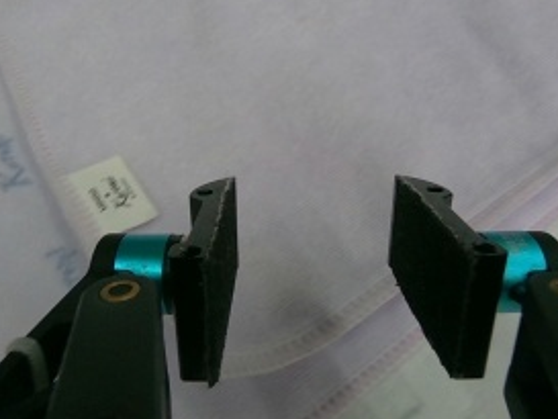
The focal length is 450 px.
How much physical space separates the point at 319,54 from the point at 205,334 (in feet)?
0.42

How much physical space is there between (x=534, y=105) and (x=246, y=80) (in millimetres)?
105

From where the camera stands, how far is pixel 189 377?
76mm

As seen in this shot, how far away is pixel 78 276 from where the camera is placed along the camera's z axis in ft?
0.44

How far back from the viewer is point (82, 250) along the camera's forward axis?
0.14 m

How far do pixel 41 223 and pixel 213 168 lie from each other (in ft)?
0.19

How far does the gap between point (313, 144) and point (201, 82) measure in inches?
1.93

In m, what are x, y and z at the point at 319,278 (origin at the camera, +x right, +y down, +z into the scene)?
(0.012, 0.021, 0.136)

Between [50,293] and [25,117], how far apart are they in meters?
0.07

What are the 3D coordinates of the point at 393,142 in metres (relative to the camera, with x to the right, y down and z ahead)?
(0.040, -0.024, 0.155)

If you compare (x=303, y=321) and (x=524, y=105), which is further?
(x=524, y=105)

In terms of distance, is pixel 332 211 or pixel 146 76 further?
pixel 146 76

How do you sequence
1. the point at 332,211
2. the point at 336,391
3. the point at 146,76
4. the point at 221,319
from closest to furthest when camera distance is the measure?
1. the point at 221,319
2. the point at 336,391
3. the point at 332,211
4. the point at 146,76

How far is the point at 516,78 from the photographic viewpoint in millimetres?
166

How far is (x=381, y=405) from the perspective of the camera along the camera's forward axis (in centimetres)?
12.4

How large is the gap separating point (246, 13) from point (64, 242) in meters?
0.11

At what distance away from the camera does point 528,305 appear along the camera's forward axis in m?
0.07

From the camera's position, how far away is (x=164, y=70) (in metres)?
0.17

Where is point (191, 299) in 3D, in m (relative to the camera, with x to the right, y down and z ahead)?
(-0.014, 0.015, 0.073)

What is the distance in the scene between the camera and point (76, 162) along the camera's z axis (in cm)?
15.1

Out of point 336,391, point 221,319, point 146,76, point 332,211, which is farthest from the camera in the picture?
point 146,76

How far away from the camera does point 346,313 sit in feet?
0.43

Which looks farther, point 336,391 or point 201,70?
point 201,70
